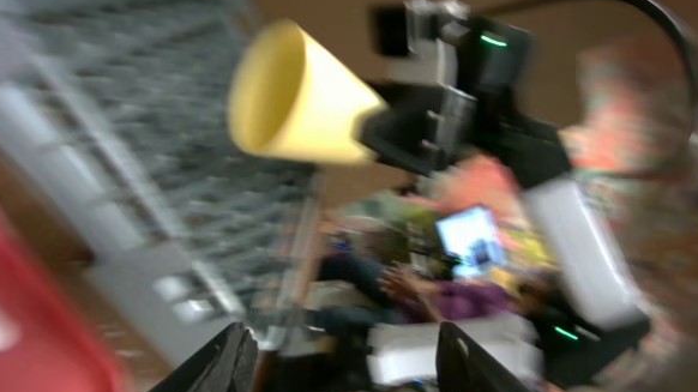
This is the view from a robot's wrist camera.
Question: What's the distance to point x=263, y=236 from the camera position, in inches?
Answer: 20.6 in

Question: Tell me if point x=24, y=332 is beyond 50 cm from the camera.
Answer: no

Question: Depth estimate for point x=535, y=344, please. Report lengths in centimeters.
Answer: 43.6 cm

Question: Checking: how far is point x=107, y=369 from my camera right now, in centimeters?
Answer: 31.9 cm

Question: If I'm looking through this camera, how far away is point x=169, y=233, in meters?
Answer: 0.317 m

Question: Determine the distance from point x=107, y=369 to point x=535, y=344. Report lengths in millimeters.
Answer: 431 mm

